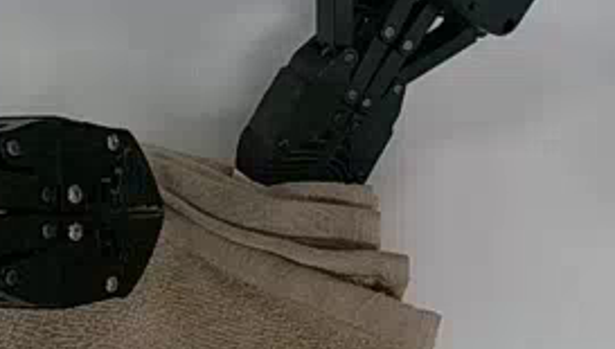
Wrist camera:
Q1. Is distance camera to the surface at (x=134, y=235) smaller than 10 cm?
A1. no

Q2. Guess how far the surface at (x=503, y=7) is from the lens.
A2. I'd say 20.1 cm.

Q3. What's the camera depth reading for the surface at (x=537, y=300)?
A3. 28.0 cm.

Q4. the surface at (x=93, y=93) or the surface at (x=535, y=48) nearer to camera
A4. The surface at (x=93, y=93), by the look of it.

Q5. Tell me the distance from the viewpoint to the surface at (x=521, y=100).
A5. Its depth is about 30.1 cm.

Q6. What is the distance between the camera and the surface at (x=426, y=100)?
A6. The surface at (x=426, y=100) sits about 28.1 cm away.

Q7. What's the as-the-crow-flies distance from the surface at (x=503, y=7) to the surface at (x=134, y=235)?
A7. I'd say 16.8 cm.

